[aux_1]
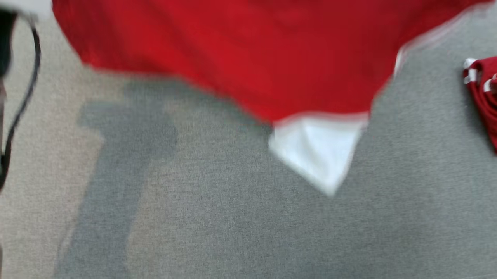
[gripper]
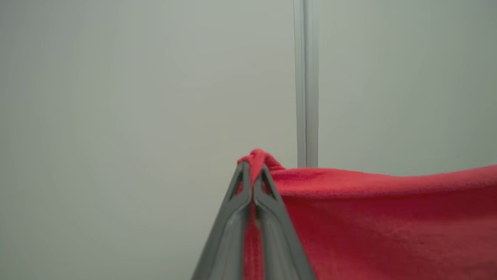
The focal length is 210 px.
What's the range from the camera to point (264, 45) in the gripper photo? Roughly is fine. 20 inches.
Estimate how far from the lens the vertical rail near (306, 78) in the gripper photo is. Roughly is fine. 22 inches.
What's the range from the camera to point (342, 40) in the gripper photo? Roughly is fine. 21 inches.
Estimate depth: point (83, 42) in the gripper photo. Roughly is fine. 16 inches.
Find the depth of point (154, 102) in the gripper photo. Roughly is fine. 18 inches.
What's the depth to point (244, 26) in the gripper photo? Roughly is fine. 19 inches.
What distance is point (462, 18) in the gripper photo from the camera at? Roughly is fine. 22 inches.
